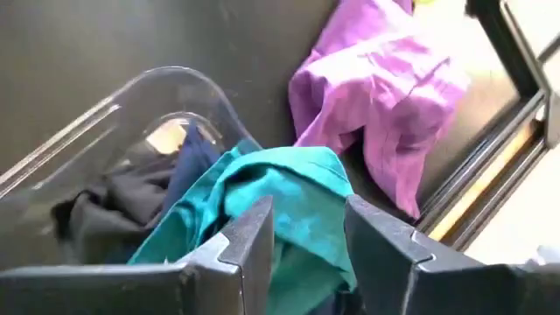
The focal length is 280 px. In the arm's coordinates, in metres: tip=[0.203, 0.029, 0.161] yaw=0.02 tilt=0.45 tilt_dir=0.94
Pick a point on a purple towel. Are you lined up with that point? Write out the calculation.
Purple towel: at (376, 82)
Where the gripper would land: (247, 175)
Error right in the picture ≈ 0.104 m
Error up in the picture ≈ 0.083 m
Picture right, in the arm's axes = (cos(yaw), sin(yaw)) = (cos(0.02), sin(0.02)) = (1.000, 0.020)
Picture up, in the arm's axes = (-sin(yaw), cos(yaw)) = (-0.020, 1.000)
Move = error right · picture right + error up · picture up = 0.104 · (1.000, 0.020) + 0.083 · (-0.020, 1.000) = (0.102, 0.085) m
New position = tip + move = (0.203, 0.029) + (0.102, 0.085) = (0.305, 0.114) m
Length of the move = √(0.102² + 0.085²) = 0.133 m
Lined up (within 0.02 m)? 0.133 ≥ 0.02, so no
